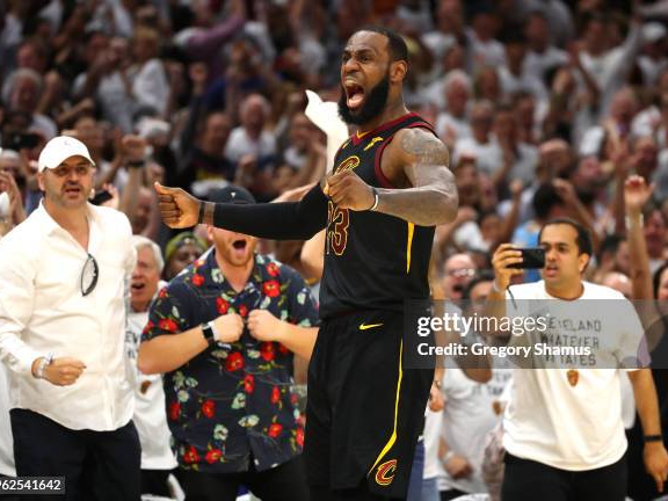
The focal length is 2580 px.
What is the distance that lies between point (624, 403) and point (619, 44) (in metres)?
13.3

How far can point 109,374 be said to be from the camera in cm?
1156

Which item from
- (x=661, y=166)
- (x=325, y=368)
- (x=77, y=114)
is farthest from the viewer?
(x=661, y=166)

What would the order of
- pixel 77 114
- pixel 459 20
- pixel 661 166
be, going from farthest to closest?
1. pixel 459 20
2. pixel 661 166
3. pixel 77 114

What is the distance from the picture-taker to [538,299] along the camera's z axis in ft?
42.0

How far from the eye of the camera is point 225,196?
1217 cm

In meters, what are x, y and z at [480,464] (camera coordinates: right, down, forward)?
(0.88, 1.28, 15.44)

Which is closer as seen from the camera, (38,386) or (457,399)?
(38,386)

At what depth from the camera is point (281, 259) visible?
48.7 feet

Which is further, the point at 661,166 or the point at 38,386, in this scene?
the point at 661,166

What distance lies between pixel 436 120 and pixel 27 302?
13.9 m

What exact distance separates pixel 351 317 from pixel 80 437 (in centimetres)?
270

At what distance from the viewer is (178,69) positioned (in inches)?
947

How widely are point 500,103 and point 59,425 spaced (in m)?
15.0

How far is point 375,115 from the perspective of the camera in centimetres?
925

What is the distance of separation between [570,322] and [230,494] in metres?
1.99

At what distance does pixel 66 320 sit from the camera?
11315 mm

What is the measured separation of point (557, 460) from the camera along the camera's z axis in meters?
12.2

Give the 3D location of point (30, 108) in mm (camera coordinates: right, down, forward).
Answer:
(-2385, -1117, 20302)

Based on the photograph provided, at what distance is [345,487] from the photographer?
8.95 metres

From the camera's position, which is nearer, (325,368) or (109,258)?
(325,368)

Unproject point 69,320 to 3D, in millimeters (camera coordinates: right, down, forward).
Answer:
(-1163, 308, 11323)

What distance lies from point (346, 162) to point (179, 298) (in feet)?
10.0
